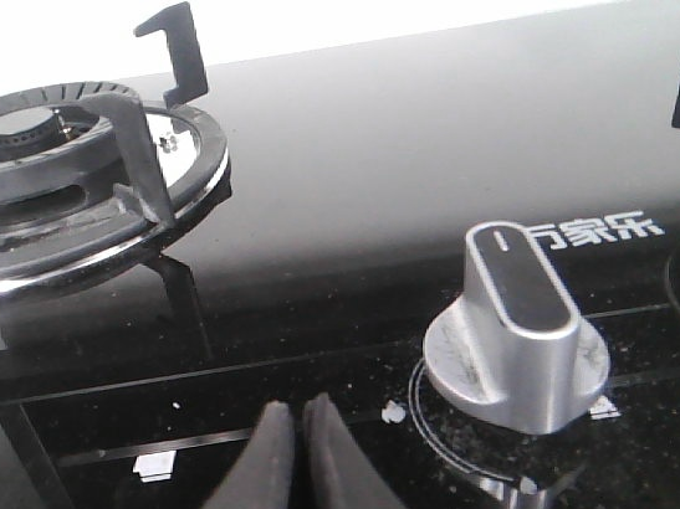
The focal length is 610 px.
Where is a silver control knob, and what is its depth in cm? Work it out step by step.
Pixel: (512, 329)
Edges: (464, 282), (563, 428)
Span in pixels = sqrt((563 - 464)^2 + (428 - 282)^2) = 176 px
Real span: about 4.0 cm
Distance from the camera = focal length * real span / span in pixels = 610 * 4.0 / 176 = 13.9 cm
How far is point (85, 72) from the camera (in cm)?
52.8
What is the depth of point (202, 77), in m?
0.353
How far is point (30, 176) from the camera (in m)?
0.262
